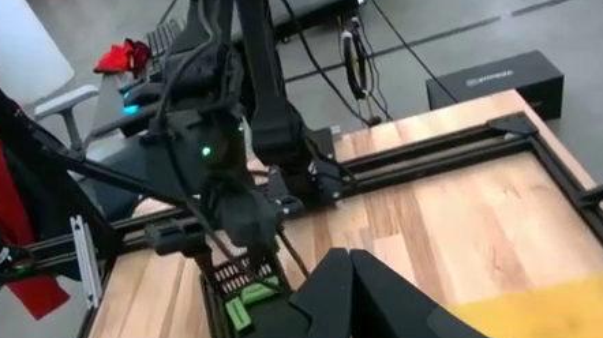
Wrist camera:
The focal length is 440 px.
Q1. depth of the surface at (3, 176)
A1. 118.1 cm

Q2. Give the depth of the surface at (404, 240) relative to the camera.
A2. 62.8 cm

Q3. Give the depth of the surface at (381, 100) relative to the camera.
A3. 260.6 cm

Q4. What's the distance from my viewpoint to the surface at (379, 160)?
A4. 75.7 cm

